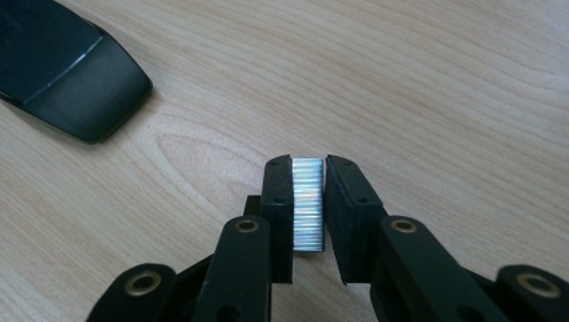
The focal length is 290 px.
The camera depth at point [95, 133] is 0.121 meters.
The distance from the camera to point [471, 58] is 0.144 meters.
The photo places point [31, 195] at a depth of 0.119 meters.
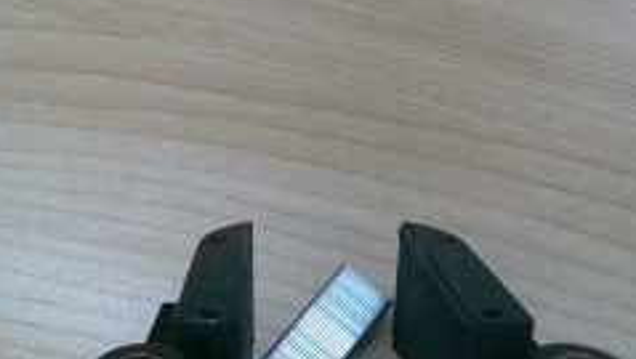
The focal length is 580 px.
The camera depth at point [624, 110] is 0.147 meters.
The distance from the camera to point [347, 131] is 0.142 meters.
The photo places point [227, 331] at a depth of 0.070 meters.
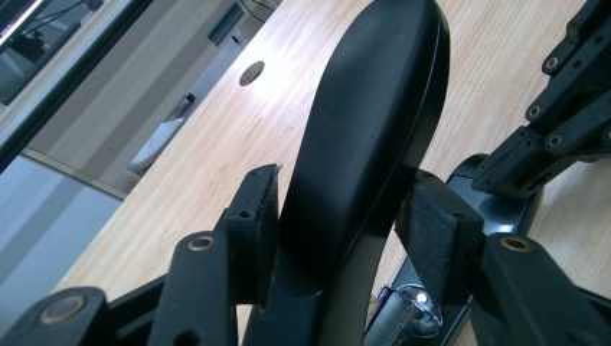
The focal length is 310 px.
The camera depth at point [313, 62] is 0.388 meters.
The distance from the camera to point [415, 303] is 0.170 meters.
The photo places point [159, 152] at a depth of 1.824 meters.
